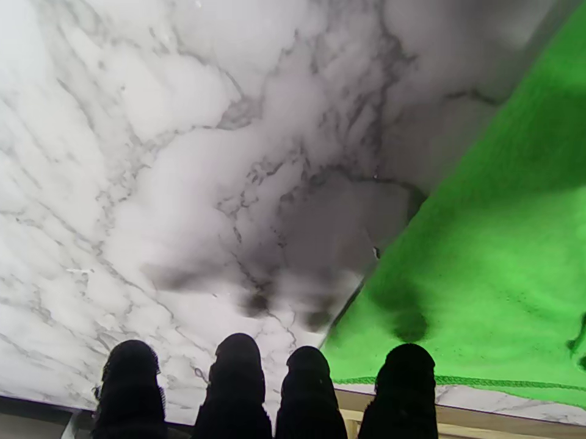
From the spot at pixel (360, 401), how far is the spot at pixel (94, 357)?
(A) 65 millimetres
(B) 120 millimetres
(C) 223 millimetres
(D) 35 millimetres
-> C
How far from the camera would you say the spot at pixel (5, 238) is?
(A) 507 millimetres
(B) 343 millimetres
(C) 232 millimetres
(D) 157 millimetres
-> D
Depth of the spot at pixel (94, 357) from the viewer?
(A) 274 millimetres
(B) 478 millimetres
(C) 91 millimetres
(D) 158 millimetres
-> A
Measured from the camera, is the spot at pixel (90, 259) farther than the spot at pixel (193, 220)?
(A) Yes
(B) No
-> A
